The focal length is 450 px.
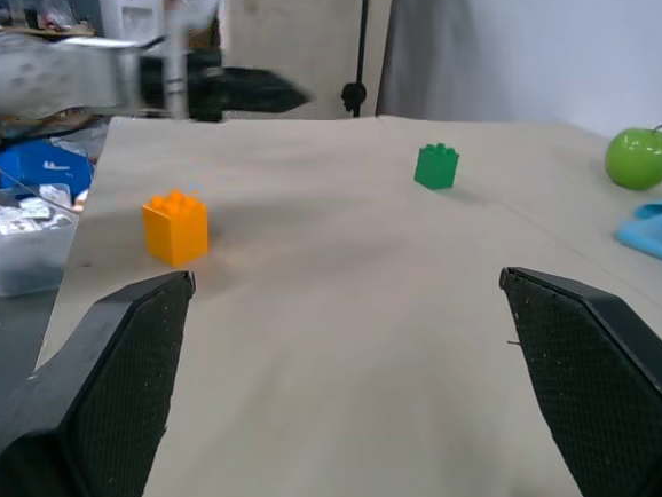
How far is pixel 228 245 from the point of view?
0.339 metres

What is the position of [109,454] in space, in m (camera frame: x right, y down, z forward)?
(-0.031, 0.029, 0.062)

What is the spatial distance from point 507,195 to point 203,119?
1.065 feet

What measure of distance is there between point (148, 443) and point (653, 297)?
1.202 ft

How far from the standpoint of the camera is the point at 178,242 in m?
0.300

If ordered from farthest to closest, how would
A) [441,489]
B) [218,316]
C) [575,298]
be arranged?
[218,316], [441,489], [575,298]

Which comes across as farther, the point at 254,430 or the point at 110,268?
the point at 110,268

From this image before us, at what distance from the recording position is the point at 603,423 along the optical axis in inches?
2.71

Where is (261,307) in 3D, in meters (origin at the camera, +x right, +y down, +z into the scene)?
(-0.043, 0.036, 0.280)

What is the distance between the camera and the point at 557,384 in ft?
0.267

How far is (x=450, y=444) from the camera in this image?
20.1 centimetres

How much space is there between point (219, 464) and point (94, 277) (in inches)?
6.58

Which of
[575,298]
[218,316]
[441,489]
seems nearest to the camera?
[575,298]

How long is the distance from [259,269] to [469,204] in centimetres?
24.2

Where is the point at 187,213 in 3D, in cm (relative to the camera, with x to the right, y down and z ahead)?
(-9.5, -2.3, 29.8)

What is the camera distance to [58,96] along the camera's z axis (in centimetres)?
30.9

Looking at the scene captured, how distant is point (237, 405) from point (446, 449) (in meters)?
0.097

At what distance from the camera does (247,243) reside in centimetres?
34.3

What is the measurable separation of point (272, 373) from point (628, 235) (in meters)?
0.351

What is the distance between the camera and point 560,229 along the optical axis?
1.374 feet

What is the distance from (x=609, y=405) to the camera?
0.221ft

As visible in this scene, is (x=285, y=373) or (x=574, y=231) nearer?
(x=285, y=373)

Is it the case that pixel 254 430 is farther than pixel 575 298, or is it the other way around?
pixel 254 430
